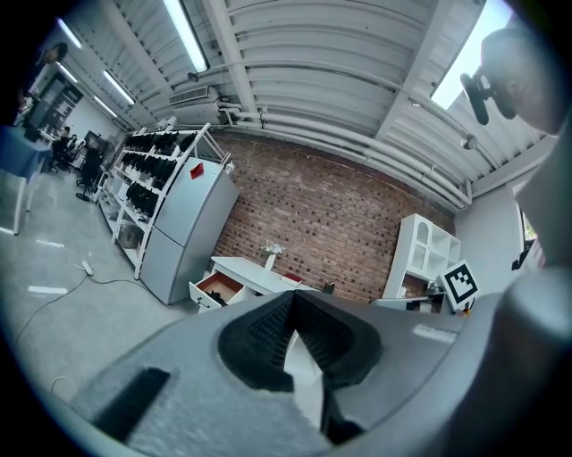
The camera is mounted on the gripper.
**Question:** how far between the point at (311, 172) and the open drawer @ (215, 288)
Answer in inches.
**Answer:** That's roughly 68.0 in.

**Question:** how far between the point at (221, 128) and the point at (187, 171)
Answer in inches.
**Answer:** That's roughly 61.1 in.

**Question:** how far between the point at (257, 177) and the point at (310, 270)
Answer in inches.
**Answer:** That's roughly 55.5 in.

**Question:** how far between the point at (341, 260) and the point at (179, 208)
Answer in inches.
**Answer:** That's roughly 71.5 in.

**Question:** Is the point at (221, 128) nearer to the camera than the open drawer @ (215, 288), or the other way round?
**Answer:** The open drawer @ (215, 288), by the look of it.

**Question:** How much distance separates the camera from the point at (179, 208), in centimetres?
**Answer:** It's about 108.4 cm away.

